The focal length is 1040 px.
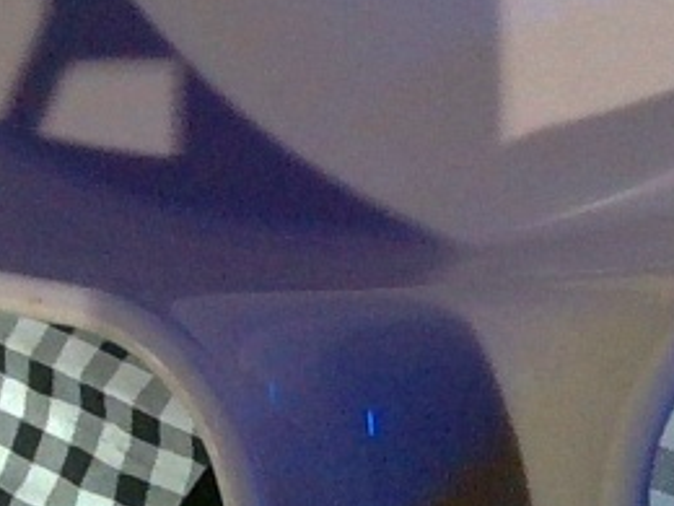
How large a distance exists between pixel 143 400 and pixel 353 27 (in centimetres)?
17.1

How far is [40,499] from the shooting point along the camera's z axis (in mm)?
311

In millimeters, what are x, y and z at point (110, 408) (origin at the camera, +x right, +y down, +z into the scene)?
(-67, 46, 304)

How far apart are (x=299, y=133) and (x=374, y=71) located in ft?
0.049

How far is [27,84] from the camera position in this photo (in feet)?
0.545

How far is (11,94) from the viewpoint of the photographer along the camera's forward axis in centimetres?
16.6

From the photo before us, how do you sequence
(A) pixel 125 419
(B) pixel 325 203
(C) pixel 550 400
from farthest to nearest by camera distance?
(A) pixel 125 419 → (B) pixel 325 203 → (C) pixel 550 400

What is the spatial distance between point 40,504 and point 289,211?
19.2cm

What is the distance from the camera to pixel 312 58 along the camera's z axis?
0.159 meters

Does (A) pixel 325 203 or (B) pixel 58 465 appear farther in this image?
(B) pixel 58 465

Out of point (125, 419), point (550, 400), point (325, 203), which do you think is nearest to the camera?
point (550, 400)

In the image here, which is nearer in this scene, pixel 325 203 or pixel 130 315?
pixel 130 315

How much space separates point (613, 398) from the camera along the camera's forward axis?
0.076m

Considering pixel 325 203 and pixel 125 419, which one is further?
pixel 125 419

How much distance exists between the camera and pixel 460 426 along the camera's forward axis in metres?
0.083

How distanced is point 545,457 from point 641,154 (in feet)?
0.257

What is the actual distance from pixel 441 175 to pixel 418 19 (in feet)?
0.079

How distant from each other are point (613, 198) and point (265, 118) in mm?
53

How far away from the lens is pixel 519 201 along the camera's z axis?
15.0 centimetres

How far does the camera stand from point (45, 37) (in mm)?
167

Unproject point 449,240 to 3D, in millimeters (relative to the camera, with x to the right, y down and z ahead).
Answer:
(16, -2, 152)

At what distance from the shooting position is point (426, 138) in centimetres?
15.5

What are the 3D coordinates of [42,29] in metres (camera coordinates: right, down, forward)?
(-0.048, -0.037, 0.167)
